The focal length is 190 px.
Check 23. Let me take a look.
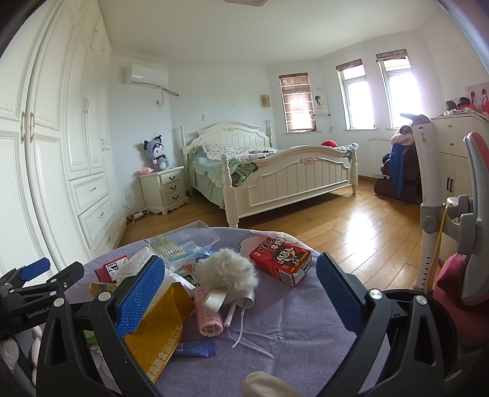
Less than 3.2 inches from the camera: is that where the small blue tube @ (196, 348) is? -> no
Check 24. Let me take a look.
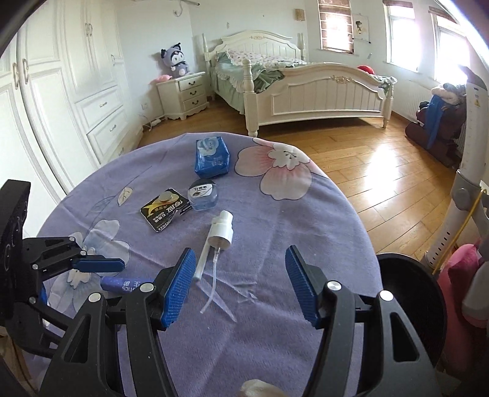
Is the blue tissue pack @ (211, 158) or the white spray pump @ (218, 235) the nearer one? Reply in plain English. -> The white spray pump is the nearer one.
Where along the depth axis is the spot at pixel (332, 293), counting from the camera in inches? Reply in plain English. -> Its depth is about 2.7 inches.
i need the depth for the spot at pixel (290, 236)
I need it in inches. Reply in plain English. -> Close to 7.1 inches.
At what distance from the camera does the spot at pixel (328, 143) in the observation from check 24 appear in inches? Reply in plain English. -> It's about 55.6 inches away.
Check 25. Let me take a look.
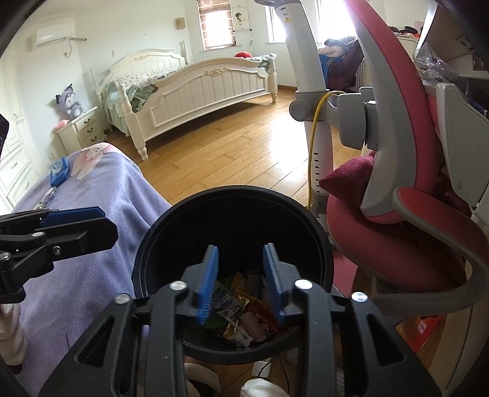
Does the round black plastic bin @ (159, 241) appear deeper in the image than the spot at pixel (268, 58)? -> no
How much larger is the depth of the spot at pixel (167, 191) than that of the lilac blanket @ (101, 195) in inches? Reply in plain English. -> About 35.8 inches.
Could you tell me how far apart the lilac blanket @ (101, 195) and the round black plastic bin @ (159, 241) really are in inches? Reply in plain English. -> Approximately 5.0 inches.
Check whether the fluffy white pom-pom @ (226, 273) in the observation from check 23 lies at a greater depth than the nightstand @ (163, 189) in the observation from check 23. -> no
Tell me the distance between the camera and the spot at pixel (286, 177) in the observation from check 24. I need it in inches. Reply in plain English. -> Maybe 9.4 inches.
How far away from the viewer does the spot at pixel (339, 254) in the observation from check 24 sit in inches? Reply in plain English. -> 6.1 inches, roughly.
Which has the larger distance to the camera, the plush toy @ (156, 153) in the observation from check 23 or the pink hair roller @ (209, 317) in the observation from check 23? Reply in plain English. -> The plush toy is further.
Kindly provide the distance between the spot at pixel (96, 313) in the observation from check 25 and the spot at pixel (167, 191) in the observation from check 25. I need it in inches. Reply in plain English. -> roughly 41.6 inches
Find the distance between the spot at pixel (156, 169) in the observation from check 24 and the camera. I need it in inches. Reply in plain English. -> The depth is 12.4 inches.
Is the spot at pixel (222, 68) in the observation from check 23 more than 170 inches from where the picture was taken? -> no
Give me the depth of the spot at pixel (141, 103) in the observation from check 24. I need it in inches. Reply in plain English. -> Depth: 79.2 inches.
